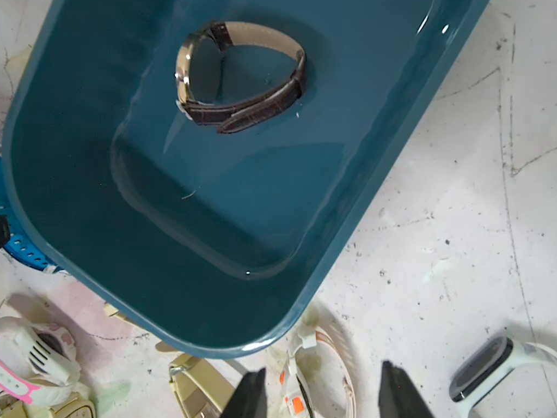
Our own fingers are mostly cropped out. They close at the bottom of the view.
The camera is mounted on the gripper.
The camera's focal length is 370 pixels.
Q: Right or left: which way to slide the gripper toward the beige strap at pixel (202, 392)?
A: Left
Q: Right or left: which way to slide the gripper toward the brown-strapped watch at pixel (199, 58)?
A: Left
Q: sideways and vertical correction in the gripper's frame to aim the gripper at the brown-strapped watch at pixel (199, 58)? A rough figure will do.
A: Left by 6 cm, up by 6 cm
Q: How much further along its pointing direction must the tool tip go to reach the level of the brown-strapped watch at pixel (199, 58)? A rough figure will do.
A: 14 cm
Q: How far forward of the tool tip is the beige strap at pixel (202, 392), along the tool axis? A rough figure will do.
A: 10 cm
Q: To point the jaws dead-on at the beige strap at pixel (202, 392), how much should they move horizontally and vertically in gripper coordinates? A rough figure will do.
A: Left by 8 cm, down by 14 cm
